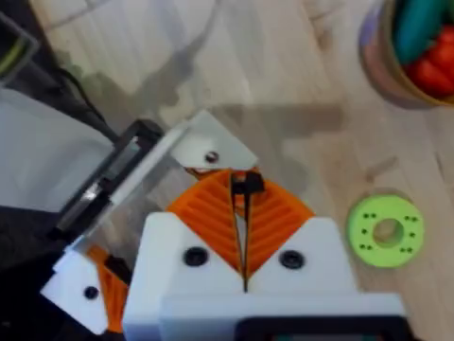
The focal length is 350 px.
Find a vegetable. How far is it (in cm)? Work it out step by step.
Position in the image: (422, 23)
Edge pixels: (395, 27), (436, 34)
Span in the image = √((436 - 395)² + (34 - 27)²) = 42 px
Actual span ≈ 3.7 cm
Distance = focal length × actual span / span in the image = 350 × 3.7 / 42 = 30.8 cm
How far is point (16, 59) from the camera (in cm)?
13.1
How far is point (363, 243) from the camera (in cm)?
41.4
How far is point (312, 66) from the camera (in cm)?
40.0
